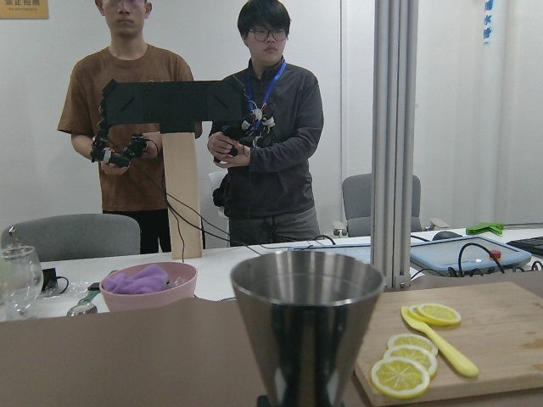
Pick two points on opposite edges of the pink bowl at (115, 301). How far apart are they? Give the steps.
True span ≈ 18.3 cm
Edge pixels: (101, 291), (195, 280)
Span in the image = √((195 - 101)² + (291 - 280)²) = 95 px
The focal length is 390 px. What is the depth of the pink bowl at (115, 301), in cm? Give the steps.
Depth = focal length × true span / span in the image = 390 × 18.3 / 95 = 75.1 cm
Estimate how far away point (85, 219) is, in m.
1.347
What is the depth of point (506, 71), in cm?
228.9
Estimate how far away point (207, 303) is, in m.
0.708
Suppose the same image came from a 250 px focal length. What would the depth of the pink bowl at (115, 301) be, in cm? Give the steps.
Depth = focal length × true span / span in the image = 250 × 18.3 / 95 = 48.2 cm
